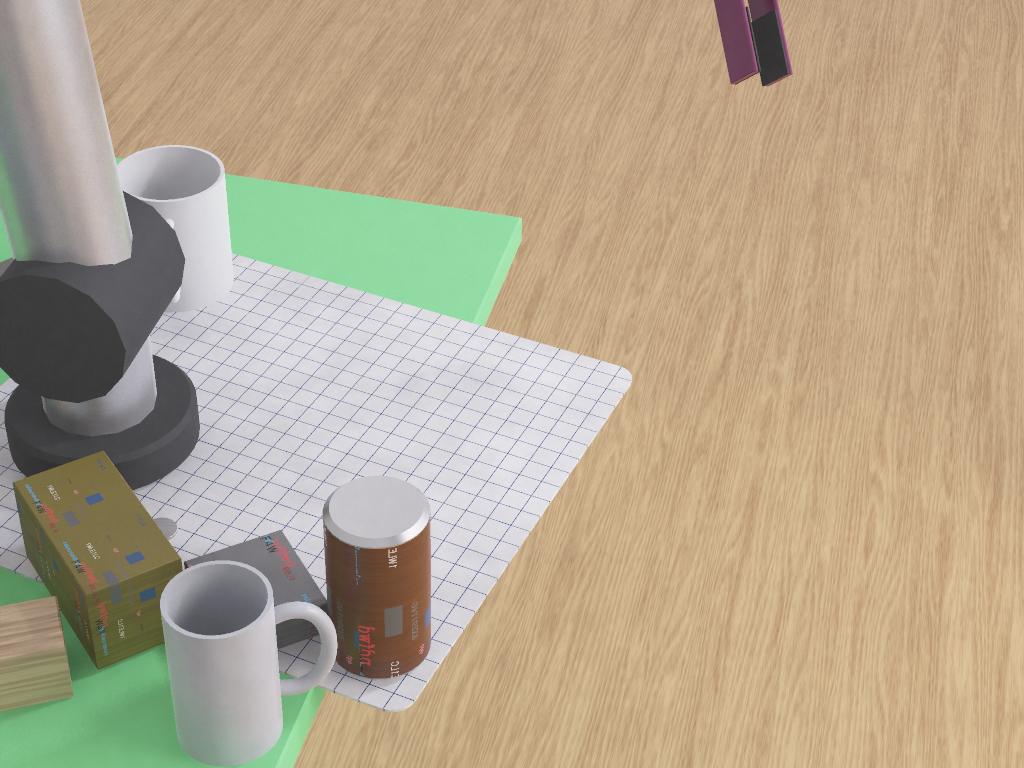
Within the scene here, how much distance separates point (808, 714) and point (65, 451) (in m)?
1.21

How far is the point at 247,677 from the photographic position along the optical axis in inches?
41.04

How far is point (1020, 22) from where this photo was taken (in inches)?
147.09

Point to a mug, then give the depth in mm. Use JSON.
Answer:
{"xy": [234, 666], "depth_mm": 1032}

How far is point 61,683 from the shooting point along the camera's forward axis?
1112 millimetres

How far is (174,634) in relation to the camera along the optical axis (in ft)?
3.36

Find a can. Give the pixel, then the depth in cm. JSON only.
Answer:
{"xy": [379, 575], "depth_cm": 107.8}

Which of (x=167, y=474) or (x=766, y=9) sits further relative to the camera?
(x=167, y=474)

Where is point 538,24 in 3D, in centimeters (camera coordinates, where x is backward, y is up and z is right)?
(-367.3, 74.3, 5.5)

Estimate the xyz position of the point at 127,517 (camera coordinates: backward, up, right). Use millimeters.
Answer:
(-1154, -87, -250)

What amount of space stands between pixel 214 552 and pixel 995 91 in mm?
2660

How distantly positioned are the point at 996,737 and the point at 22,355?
1401 millimetres

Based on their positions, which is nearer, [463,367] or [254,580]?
[254,580]

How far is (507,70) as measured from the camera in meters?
3.51

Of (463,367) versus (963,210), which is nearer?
(463,367)

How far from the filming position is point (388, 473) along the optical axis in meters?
1.30

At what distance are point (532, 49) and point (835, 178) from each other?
725 millimetres

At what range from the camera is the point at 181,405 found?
4.269ft

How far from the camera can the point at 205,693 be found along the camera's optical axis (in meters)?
1.04
